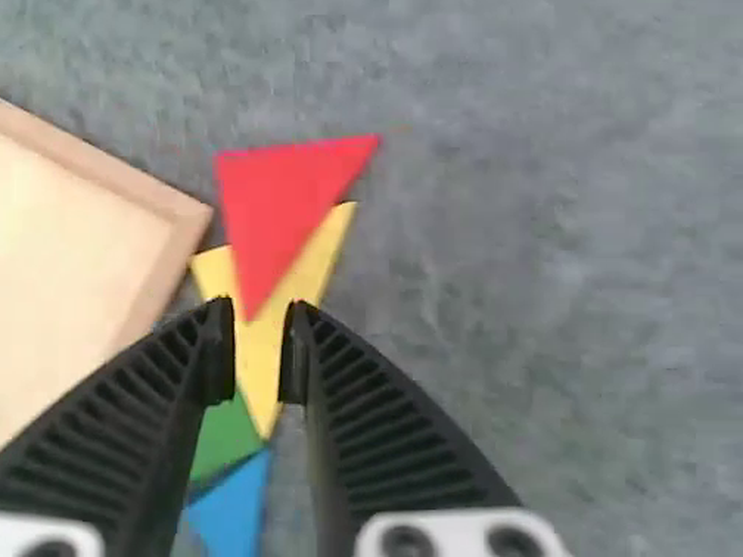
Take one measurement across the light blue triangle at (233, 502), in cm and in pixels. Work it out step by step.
Physical size ≈ 2.0 cm
Edge pixels: (200, 498), (261, 506)
Size in pixels = √((261 − 200)² + (506 − 498)²) = 62 px
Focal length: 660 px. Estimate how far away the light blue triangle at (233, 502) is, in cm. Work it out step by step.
Distance from the camera = focal length × physical size / size in pixels = 660 × 2.0 / 62 = 21.3 cm
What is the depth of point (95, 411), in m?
0.094
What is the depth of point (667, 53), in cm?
31.0
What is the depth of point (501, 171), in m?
0.278
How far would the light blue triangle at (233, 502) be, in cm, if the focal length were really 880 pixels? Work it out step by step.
Distance from the camera = focal length × physical size / size in pixels = 880 × 2.0 / 62 = 28.4 cm
